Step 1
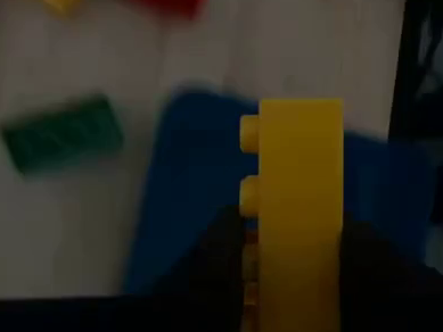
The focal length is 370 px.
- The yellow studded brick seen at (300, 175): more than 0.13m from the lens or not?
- nope
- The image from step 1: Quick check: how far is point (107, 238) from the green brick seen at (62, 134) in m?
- I'd say 0.076m.
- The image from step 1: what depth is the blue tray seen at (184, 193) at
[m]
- It's about 0.254m away.
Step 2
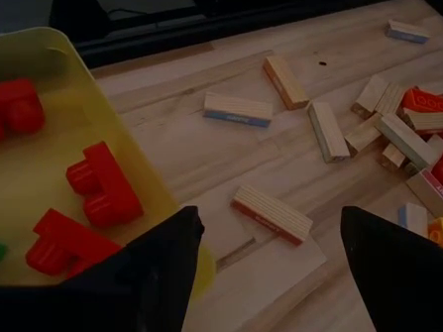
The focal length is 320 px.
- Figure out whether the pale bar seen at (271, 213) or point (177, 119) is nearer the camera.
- The pale bar seen at (271, 213), I think.
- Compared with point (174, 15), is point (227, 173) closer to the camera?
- yep
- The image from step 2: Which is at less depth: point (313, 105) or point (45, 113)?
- That would be point (45, 113).
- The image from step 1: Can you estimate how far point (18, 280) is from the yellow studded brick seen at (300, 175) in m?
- Around 0.226m, point to point.
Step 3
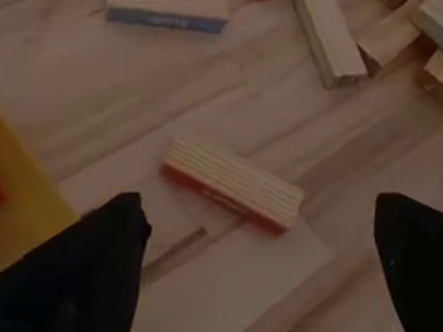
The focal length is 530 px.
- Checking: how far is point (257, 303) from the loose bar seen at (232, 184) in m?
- Close to 0.062m.
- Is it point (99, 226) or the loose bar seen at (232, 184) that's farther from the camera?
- The loose bar seen at (232, 184) lies farther out.
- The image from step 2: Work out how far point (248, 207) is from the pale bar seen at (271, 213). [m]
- That's roughly 0.021m.
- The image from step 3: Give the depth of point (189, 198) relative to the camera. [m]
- The camera is 0.285m from point (189, 198).
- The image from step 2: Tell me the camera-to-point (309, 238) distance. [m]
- Maybe 0.303m.
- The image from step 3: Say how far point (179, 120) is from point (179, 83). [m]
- Just about 0.025m.
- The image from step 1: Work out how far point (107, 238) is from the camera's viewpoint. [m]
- 0.254m from the camera.
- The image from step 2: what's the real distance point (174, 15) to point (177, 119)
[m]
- Close to 1.602m.
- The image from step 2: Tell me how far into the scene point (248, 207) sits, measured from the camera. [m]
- The depth is 0.291m.
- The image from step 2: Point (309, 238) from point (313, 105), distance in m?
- It comes to 0.160m.
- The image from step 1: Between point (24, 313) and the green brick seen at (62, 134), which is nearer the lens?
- I'd say point (24, 313).
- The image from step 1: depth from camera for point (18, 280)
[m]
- Maybe 0.241m.
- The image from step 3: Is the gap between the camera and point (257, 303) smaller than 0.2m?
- nope
